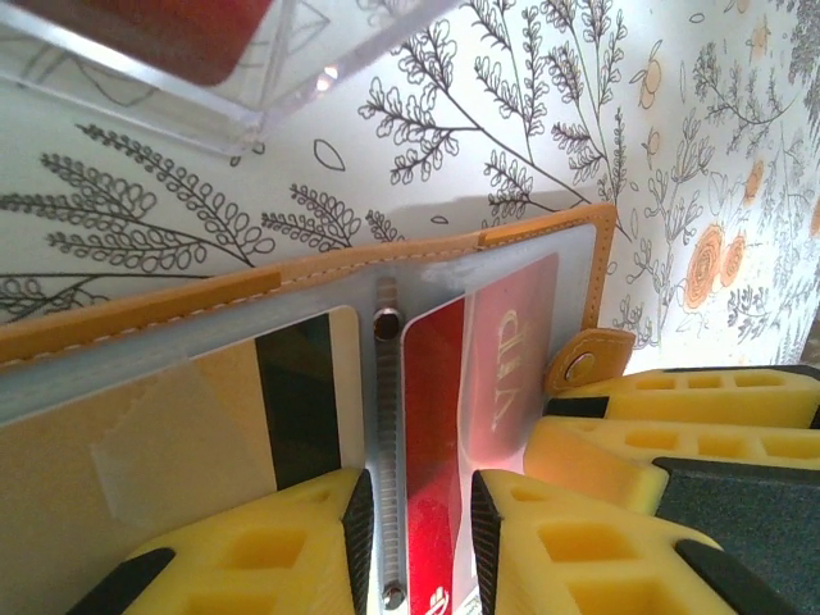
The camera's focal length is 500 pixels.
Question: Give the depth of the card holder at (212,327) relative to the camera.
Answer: 7.2 cm.

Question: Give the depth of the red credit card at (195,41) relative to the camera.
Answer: 6.4 cm.

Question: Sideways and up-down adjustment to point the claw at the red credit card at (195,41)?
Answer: 3.0 cm to the left, then 7.5 cm up.

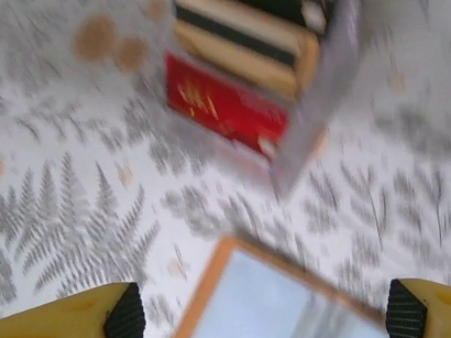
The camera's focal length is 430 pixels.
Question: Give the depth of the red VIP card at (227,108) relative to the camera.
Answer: 24.1 cm.

